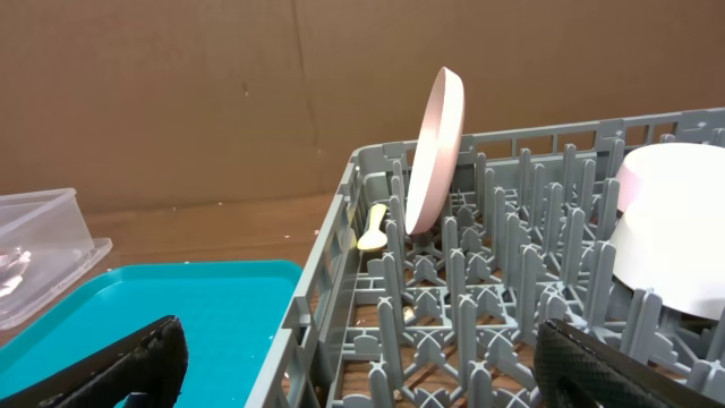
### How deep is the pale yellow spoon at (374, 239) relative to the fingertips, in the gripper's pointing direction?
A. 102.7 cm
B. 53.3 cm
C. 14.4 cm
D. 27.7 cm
D

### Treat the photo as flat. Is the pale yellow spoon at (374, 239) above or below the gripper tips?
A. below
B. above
B

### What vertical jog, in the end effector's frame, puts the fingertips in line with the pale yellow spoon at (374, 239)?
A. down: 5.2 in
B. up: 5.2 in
A

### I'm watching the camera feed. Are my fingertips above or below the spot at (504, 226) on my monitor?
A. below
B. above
A

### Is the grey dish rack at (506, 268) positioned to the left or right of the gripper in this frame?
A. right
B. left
A

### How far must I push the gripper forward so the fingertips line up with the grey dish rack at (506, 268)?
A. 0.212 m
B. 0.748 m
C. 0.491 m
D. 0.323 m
A

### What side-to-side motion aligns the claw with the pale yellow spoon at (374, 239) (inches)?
right: 0.6 in

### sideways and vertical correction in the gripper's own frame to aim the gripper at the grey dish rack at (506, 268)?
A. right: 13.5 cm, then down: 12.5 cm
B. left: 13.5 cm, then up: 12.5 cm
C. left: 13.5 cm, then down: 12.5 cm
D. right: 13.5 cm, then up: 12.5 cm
A

